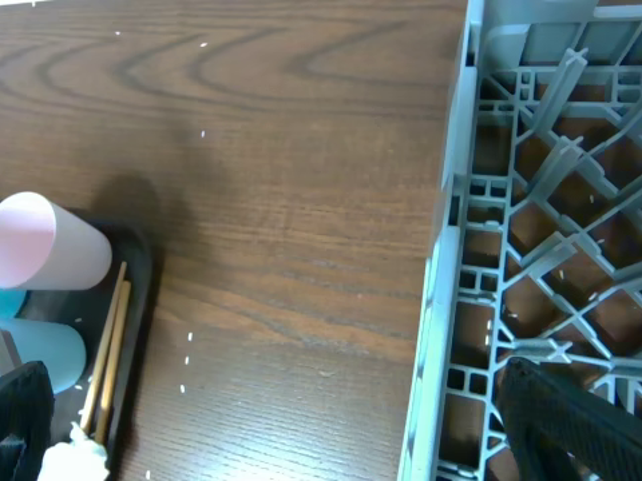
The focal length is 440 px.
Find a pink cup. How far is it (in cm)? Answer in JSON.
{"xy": [44, 249], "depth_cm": 34.1}
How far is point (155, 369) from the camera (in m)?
0.364
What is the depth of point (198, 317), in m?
0.365
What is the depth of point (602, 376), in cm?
25.8
